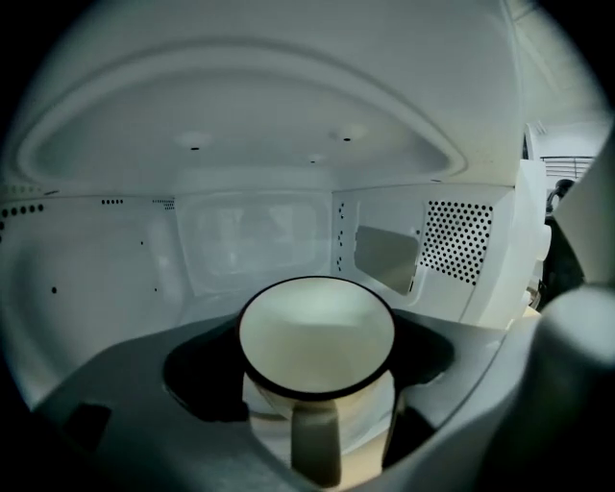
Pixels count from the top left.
(1) Depth reading at point (388, 259), in cm?
Solution: 17.0 cm
(2) Depth reading at point (412, 297), in cm?
Solution: 13.6 cm
(3) Depth reading at point (395, 273), in cm?
Solution: 16.0 cm
(4) Depth reading at point (421, 302), in cm?
Solution: 12.6 cm
(5) Depth reading at point (408, 210), in cm?
Solution: 13.7 cm
